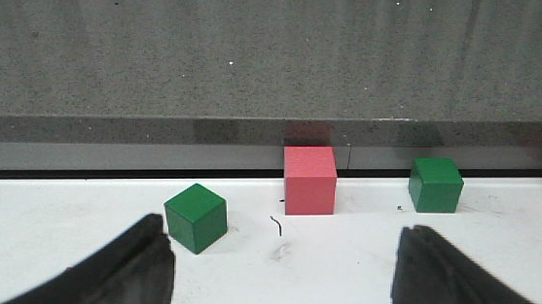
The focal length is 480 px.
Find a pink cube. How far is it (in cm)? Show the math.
Pixel: (308, 164)
Opposite edges: (310, 147), (310, 214)
Span in the image = 214 − 147 = 67 px
Physical span ≈ 8.1 cm
Distance = focal length × physical span ÷ span in the image = 480 × 8.1 ÷ 67 = 58.0 cm
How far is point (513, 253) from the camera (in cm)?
53.6
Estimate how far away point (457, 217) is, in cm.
58.2
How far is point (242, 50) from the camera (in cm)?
73.3
